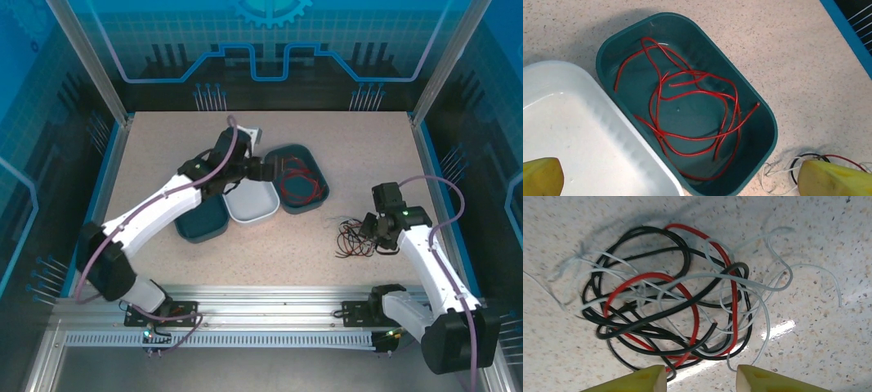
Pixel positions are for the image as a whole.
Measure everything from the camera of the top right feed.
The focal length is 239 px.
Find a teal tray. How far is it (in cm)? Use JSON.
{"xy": [768, 122], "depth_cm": 32.9}
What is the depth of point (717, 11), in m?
0.467
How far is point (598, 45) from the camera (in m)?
0.363
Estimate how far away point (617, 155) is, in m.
0.307
